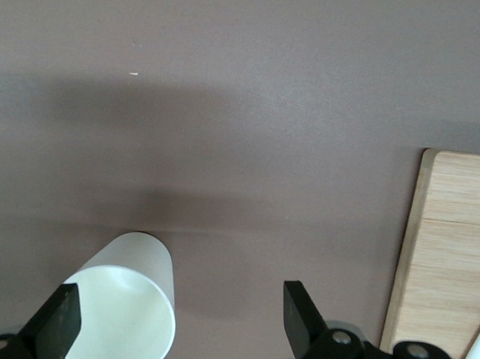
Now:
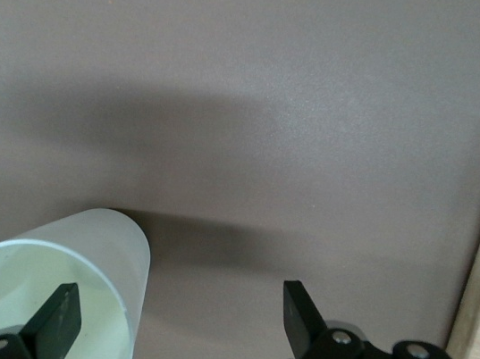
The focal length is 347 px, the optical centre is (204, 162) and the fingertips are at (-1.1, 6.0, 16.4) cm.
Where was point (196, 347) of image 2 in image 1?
[210, 326]
